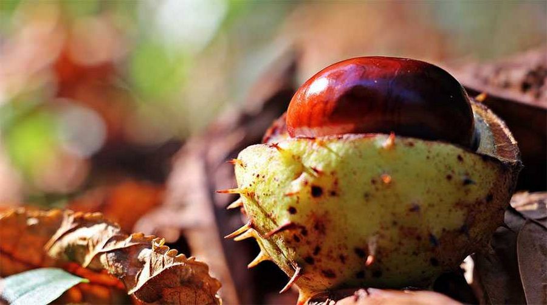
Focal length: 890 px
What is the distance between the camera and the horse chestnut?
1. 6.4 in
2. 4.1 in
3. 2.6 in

1

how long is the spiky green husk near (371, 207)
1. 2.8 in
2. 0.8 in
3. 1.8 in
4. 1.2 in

3

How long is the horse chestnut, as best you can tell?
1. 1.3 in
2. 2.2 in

1

